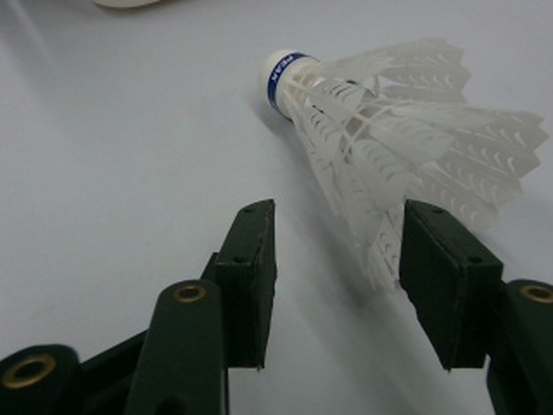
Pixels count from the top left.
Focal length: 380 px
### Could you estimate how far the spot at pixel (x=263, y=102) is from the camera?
17.4 centimeters.

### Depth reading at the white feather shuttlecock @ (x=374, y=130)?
8.7 centimeters.

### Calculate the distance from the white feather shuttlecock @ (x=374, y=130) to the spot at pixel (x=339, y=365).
7.0 centimeters.

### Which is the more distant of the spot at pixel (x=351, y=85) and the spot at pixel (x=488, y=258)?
The spot at pixel (x=351, y=85).

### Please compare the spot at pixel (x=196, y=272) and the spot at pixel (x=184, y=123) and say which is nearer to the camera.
The spot at pixel (x=196, y=272).

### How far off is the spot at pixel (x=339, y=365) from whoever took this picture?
11.1 centimeters.

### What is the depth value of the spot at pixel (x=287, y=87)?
13.5 centimeters.

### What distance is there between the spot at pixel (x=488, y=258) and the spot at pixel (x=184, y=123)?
13.6 centimeters.

